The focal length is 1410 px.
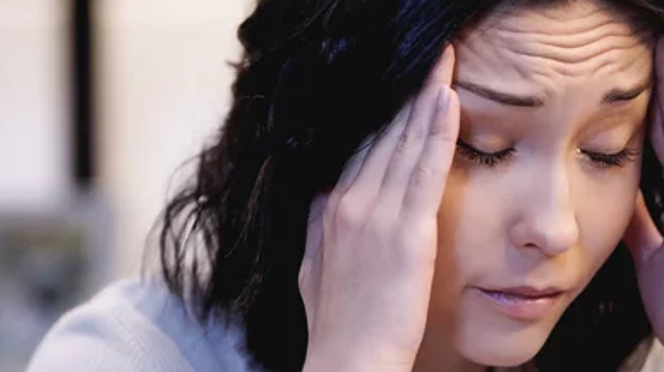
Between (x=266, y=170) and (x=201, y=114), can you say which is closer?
(x=266, y=170)

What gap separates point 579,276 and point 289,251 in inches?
10.1

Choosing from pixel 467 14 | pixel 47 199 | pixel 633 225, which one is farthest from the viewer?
pixel 47 199

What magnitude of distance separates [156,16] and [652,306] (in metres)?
1.73

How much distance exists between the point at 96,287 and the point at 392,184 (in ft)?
5.50

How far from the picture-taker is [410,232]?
1125 millimetres

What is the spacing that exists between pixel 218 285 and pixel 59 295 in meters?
1.47

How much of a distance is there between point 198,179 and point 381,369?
356mm

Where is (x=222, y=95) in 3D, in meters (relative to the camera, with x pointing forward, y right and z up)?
(2.94, -0.23, 0.19)

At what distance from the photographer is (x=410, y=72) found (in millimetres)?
1111

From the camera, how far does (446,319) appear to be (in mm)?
1209

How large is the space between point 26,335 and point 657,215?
1.62 m

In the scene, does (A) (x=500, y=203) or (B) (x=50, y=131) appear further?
(B) (x=50, y=131)

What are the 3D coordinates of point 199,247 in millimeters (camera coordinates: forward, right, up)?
(1409, -132, -62)

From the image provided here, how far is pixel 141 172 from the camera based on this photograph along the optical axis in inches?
114

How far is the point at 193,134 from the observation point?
113 inches

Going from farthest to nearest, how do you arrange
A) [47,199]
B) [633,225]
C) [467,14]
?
[47,199] > [633,225] > [467,14]

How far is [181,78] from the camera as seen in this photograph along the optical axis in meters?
2.89

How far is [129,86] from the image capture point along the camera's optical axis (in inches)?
113

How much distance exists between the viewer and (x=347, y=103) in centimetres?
116

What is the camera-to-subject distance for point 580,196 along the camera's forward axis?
1152 mm

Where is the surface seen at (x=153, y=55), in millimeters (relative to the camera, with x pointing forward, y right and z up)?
(2879, -363, 265)

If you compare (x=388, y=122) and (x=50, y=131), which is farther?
(x=50, y=131)
